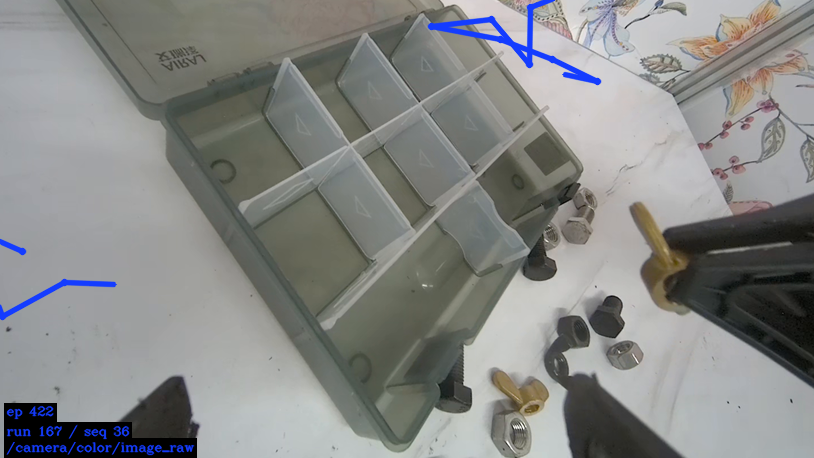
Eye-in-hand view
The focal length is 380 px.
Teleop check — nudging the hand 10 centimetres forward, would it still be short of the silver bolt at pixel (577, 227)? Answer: yes
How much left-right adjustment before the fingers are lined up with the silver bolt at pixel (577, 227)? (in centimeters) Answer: right 19.8 centimetres
